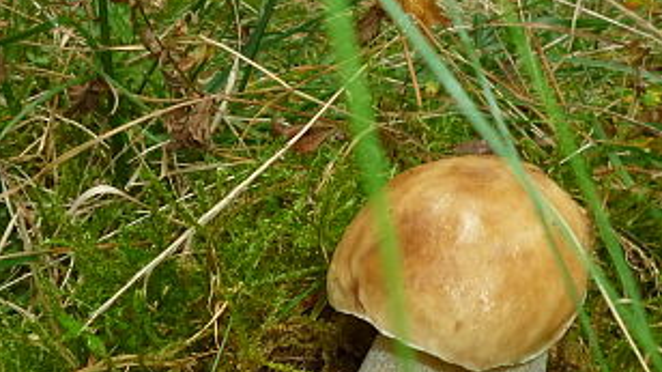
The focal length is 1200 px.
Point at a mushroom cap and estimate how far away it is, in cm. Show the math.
Pixel: (469, 263)
Opposite edges: (332, 263), (585, 263)
Span in pixels = 585 - 332 = 253 px
True span ≈ 7.0 cm
Distance = focal length * true span / span in pixels = 1200 * 7.0 / 253 = 33.2 cm
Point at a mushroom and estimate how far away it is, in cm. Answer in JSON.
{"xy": [456, 330], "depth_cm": 33.2}
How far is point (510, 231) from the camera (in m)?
0.329
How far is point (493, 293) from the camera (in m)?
0.329
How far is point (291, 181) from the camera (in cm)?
45.1
